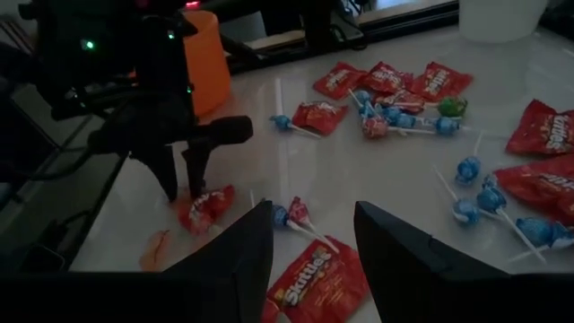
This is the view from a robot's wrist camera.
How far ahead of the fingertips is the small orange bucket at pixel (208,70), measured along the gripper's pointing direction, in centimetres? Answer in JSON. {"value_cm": 40.4}
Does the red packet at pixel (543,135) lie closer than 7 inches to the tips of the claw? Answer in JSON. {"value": false}
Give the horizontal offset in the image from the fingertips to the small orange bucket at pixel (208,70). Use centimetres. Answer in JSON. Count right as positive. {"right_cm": -14.4}
